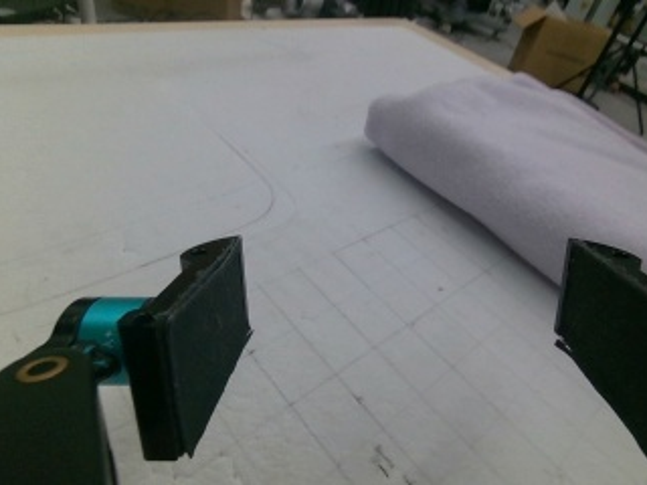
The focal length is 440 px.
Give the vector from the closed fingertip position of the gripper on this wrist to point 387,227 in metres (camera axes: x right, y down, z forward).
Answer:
(0.013, -0.015, 0.109)

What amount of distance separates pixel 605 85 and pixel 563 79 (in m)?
0.370

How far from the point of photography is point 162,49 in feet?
1.087

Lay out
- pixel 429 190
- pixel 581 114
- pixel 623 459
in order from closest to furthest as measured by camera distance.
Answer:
pixel 623 459
pixel 429 190
pixel 581 114

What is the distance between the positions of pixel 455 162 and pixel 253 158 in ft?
0.359

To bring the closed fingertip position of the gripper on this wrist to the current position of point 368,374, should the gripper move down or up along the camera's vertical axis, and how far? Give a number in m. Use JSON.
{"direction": "down", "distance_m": 0.040}

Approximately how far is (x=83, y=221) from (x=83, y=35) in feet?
0.670

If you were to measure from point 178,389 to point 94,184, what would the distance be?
168 millimetres

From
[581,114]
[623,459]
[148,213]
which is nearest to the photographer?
[623,459]

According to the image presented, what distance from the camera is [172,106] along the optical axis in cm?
27.3

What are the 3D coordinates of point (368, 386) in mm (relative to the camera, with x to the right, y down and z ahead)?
(16, 51, 153)

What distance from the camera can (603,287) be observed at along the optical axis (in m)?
0.080

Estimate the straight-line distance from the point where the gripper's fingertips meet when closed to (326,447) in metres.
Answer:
0.063

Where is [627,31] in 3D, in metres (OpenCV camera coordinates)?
(1.936, -1.348, 2.620)

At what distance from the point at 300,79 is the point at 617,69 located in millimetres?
3039

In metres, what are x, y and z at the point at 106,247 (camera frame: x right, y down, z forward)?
(-0.085, 0.002, 0.181)

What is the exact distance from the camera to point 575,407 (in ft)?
0.526

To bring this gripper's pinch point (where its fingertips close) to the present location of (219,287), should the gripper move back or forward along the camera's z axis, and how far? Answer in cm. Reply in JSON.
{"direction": "back", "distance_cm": 2.9}

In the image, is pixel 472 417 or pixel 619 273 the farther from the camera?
pixel 472 417

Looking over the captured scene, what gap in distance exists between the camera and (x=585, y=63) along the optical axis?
2.393 metres

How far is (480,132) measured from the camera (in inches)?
8.96

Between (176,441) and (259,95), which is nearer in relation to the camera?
(176,441)

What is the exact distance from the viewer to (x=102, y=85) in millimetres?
275

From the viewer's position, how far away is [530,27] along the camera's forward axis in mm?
2474

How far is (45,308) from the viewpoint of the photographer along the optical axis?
0.511ft

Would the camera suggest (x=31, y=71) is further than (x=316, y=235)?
Yes

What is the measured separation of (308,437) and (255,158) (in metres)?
0.157
